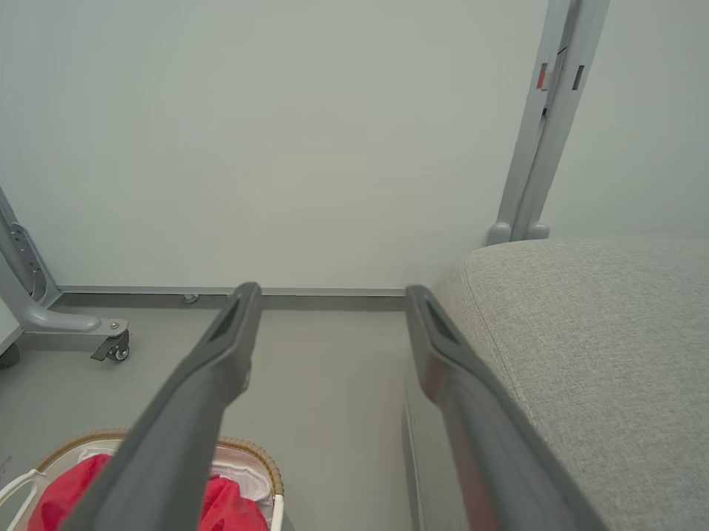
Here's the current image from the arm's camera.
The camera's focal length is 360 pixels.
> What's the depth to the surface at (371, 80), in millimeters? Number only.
563
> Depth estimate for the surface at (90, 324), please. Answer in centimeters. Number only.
66.2
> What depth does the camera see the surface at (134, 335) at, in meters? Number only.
0.751
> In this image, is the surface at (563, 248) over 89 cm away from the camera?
Nope
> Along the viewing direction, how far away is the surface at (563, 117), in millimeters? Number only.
605
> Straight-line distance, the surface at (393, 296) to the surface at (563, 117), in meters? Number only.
0.440
